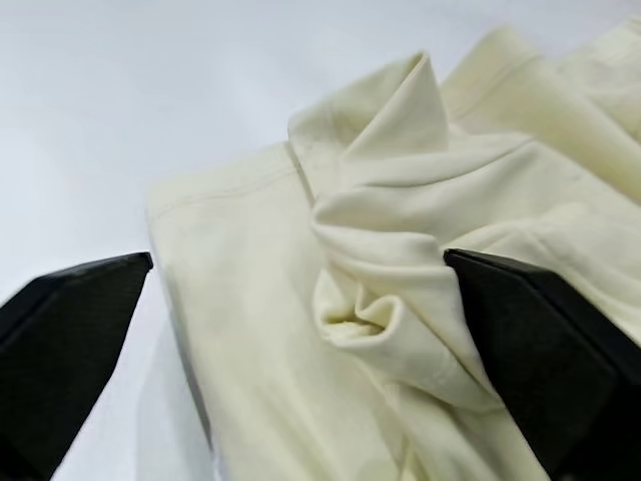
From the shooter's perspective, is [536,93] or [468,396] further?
[536,93]

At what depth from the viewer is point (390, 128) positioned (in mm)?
109

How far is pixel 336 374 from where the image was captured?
0.286 ft

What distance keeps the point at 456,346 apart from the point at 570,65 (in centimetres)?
18.0

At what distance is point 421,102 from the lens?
11.0cm

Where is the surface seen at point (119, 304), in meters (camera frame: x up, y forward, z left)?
(-0.013, 0.081, 0.053)

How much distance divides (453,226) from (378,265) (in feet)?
0.12

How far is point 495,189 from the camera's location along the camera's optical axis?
10.6cm

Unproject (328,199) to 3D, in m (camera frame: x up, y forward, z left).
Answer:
(0.017, 0.095, -0.003)

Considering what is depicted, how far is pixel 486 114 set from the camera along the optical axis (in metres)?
0.14

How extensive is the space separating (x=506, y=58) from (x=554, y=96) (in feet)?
0.09

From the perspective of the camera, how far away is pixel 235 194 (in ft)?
0.40

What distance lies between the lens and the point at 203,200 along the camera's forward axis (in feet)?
0.40

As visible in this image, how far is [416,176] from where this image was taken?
0.10 meters

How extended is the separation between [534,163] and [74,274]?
14.7 cm

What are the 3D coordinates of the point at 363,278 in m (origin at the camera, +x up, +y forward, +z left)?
(-0.006, 0.080, -0.012)

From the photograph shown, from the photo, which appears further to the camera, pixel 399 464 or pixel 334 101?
pixel 334 101

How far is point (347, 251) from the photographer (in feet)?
0.27

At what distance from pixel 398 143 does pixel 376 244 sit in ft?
0.16

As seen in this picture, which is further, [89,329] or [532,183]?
[532,183]

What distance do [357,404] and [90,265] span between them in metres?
0.08
